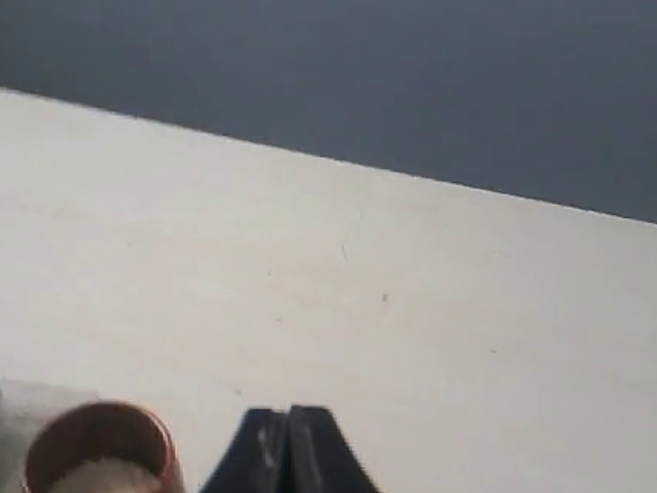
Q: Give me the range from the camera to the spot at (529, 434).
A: 466 millimetres
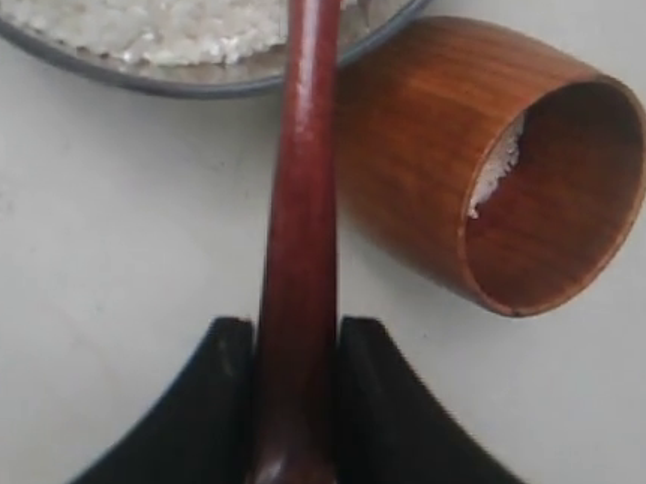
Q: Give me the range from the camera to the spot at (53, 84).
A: 189 millimetres
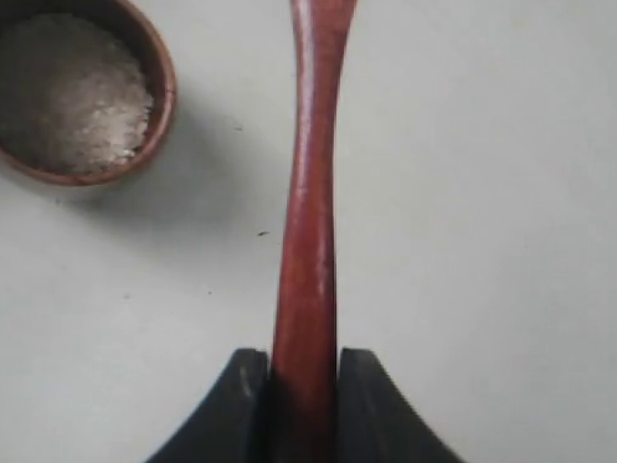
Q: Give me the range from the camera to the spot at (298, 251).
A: 109 millimetres
